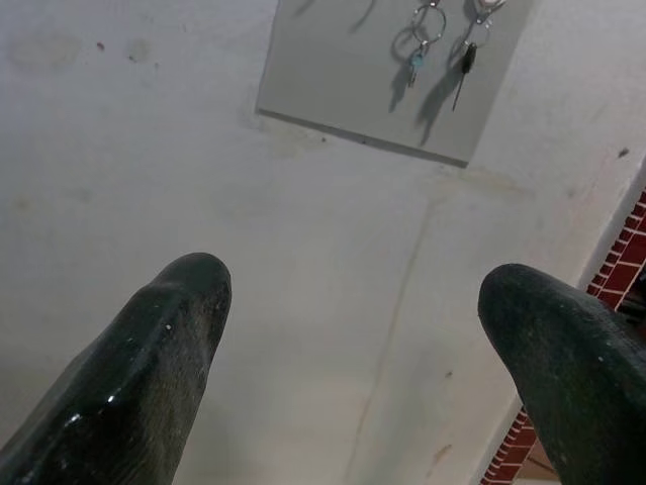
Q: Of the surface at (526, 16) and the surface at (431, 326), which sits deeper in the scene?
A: the surface at (431, 326)
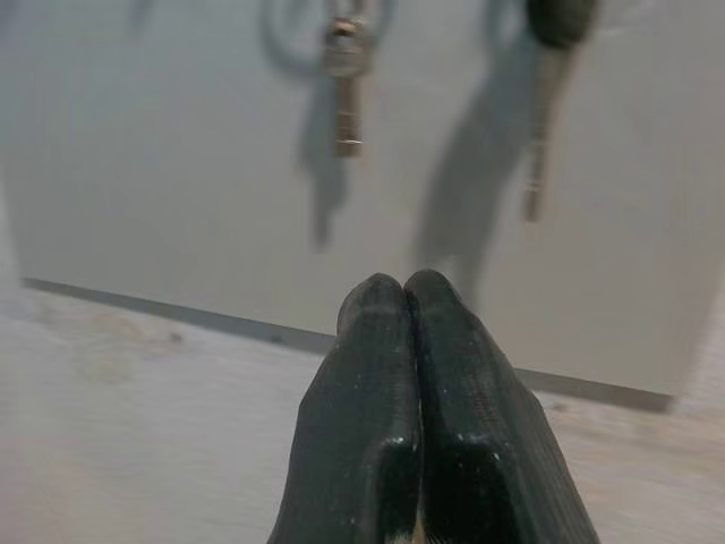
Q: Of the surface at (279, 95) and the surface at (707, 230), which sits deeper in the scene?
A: the surface at (279, 95)
